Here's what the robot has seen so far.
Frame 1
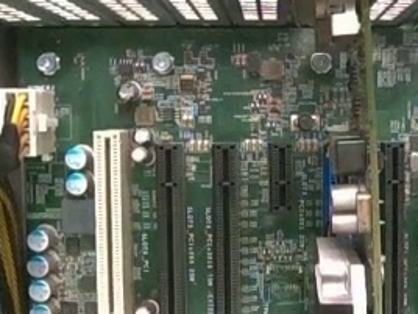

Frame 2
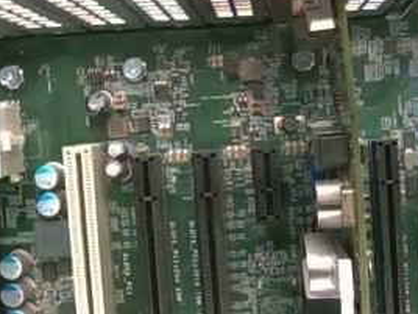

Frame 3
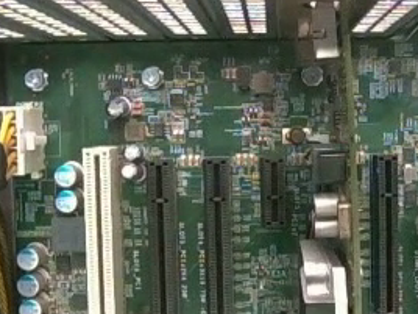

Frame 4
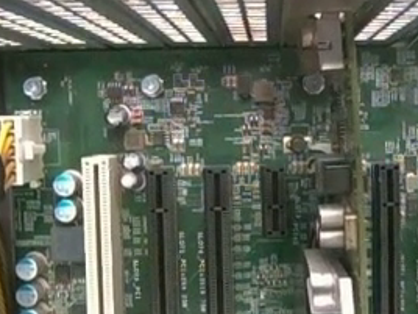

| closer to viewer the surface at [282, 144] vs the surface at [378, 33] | the surface at [378, 33] |
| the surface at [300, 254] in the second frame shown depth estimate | 22cm |
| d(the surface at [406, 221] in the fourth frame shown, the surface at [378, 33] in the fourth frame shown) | 7cm |
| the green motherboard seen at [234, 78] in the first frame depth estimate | 23cm |
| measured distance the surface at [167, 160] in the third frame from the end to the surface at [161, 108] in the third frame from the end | 2cm |
